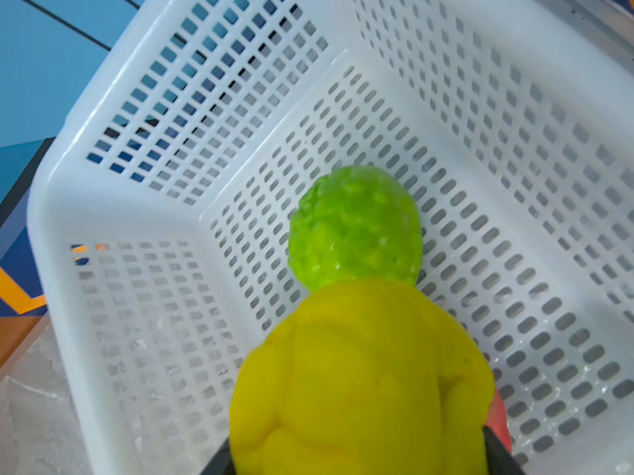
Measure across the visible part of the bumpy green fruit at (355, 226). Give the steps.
True size ≈ 6.8 cm
Edge pixels: (289, 230), (420, 223)
Size in the image = sqrt((420 - 289)^2 + (230 - 223)^2) = 131 px
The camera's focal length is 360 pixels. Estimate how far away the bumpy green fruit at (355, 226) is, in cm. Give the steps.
Distance from the camera = focal length * true size / size in the image = 360 * 6.8 / 131 = 18.7 cm
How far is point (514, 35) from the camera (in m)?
0.12
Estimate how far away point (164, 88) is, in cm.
23.2
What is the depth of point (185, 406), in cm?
21.4
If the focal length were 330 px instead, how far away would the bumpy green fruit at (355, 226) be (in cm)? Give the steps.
Distance from the camera = focal length * true size / size in the image = 330 * 6.8 / 131 = 17.1 cm
